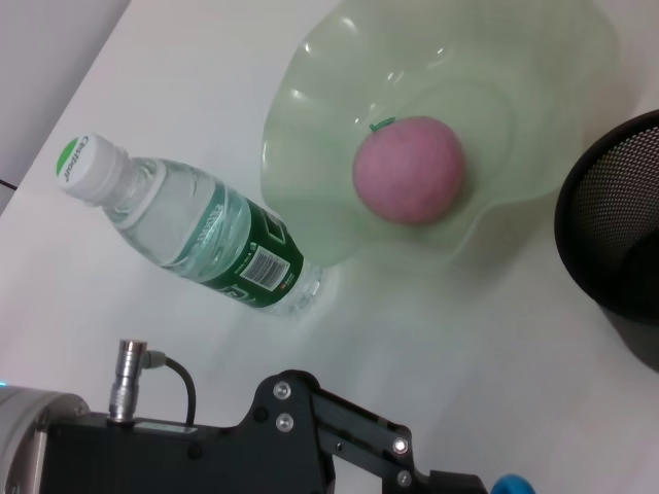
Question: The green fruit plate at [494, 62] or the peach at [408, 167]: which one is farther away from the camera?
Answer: The green fruit plate

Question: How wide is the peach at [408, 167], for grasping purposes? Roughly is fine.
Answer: 6 cm

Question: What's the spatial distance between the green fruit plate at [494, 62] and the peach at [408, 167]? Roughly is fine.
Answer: 11 cm

